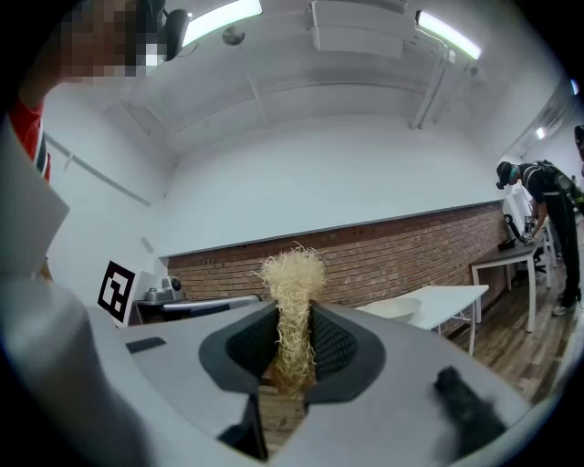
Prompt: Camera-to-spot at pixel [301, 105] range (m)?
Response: 1.50

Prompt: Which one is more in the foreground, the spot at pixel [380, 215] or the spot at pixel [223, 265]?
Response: spot at pixel [380, 215]

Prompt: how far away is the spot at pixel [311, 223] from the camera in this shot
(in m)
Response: 1.18

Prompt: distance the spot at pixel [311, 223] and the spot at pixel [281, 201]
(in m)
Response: 0.36

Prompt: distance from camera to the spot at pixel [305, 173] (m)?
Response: 1.33

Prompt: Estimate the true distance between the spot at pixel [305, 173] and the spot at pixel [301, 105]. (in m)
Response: 1.18

